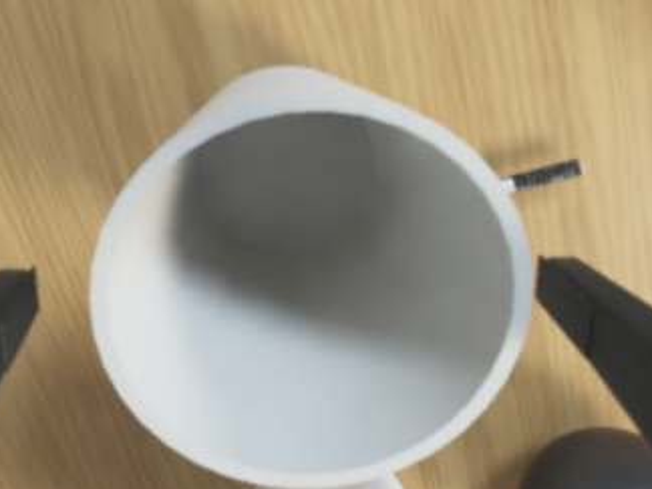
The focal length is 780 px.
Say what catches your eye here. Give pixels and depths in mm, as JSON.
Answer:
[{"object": "cup", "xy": [310, 284], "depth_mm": 196}, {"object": "bolt", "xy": [542, 176], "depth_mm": 204}]

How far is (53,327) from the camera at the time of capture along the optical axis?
216 mm

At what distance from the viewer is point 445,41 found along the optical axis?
0.638 ft

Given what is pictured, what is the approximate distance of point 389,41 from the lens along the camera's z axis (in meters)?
0.19

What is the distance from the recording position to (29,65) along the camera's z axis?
0.18 m

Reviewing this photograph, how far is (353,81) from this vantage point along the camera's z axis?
0.644ft
